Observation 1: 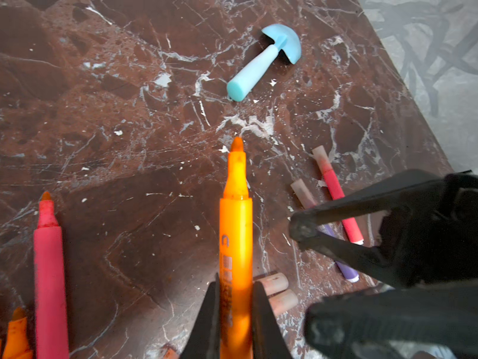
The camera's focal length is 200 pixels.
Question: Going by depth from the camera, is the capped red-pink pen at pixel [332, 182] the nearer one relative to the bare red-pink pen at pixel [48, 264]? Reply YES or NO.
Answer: NO

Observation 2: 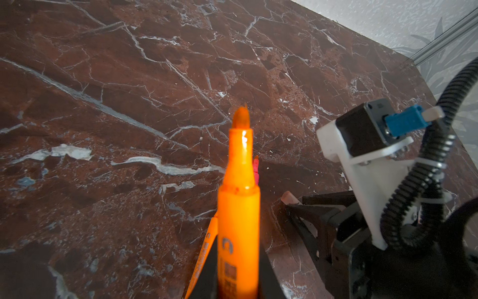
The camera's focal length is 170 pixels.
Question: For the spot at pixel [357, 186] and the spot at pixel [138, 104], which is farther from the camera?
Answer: the spot at pixel [138, 104]

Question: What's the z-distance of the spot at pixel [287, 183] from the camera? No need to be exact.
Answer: 23 cm

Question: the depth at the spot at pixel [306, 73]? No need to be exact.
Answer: 35 cm

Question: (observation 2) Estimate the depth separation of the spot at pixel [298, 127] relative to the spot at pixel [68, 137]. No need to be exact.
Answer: 12 cm

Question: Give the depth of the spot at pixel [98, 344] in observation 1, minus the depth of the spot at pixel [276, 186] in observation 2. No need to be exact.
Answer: -8 cm

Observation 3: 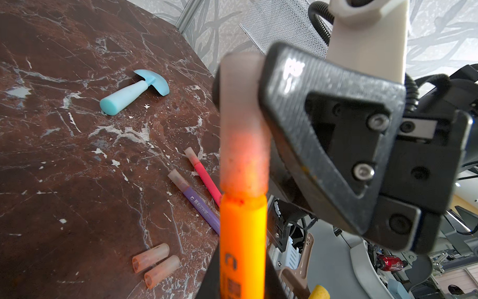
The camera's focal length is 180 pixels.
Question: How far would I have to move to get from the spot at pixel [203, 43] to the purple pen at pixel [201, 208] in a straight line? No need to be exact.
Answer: 73 cm

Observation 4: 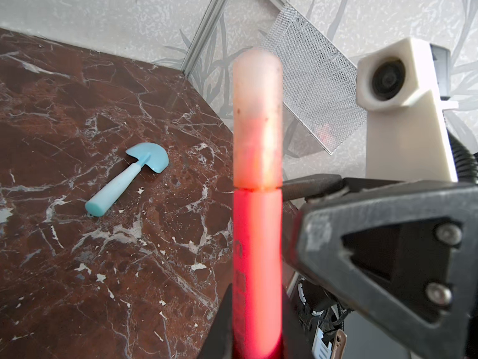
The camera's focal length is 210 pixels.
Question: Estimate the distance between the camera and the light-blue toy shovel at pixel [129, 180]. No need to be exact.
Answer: 36 cm

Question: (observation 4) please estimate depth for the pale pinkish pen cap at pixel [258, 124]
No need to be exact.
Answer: 6 cm

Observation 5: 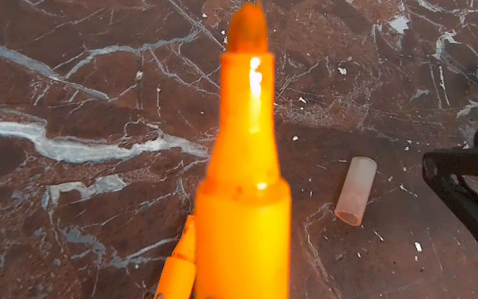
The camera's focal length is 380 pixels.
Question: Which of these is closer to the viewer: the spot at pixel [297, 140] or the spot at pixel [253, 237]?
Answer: the spot at pixel [253, 237]

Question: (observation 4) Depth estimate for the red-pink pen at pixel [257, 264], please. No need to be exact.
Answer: 6 cm

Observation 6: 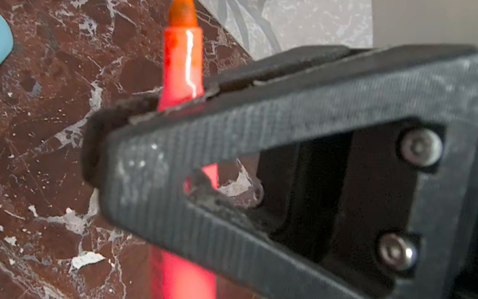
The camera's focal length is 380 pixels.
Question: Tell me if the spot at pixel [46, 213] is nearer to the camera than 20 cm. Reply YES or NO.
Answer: NO

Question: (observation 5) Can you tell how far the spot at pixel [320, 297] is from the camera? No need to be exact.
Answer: 21 cm

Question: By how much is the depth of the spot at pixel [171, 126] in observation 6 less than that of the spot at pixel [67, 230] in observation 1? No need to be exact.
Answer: 9 cm

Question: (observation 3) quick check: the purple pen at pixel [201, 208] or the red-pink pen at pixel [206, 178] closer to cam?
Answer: the purple pen

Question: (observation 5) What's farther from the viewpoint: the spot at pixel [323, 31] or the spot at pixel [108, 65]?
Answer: the spot at pixel [323, 31]

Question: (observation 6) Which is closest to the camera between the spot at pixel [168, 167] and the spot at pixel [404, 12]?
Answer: the spot at pixel [168, 167]

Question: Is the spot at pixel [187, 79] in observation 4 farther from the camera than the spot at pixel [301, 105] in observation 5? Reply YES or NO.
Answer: YES

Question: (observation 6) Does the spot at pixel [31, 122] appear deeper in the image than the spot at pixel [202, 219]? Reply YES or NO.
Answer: YES

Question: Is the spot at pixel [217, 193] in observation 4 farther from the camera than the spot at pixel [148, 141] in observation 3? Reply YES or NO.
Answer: YES

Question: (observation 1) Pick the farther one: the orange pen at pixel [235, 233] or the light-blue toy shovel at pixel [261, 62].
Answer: the light-blue toy shovel

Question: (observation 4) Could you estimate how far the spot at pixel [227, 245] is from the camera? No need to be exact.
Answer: 42 cm

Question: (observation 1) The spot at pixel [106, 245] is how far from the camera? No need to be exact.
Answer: 16 cm

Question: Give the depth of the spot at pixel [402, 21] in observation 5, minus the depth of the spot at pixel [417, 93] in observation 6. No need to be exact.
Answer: 21 cm

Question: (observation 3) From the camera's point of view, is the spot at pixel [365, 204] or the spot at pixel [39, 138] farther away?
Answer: the spot at pixel [39, 138]

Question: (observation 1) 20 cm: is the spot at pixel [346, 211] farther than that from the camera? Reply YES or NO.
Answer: NO

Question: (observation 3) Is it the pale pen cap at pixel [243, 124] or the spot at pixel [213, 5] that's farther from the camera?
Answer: the spot at pixel [213, 5]

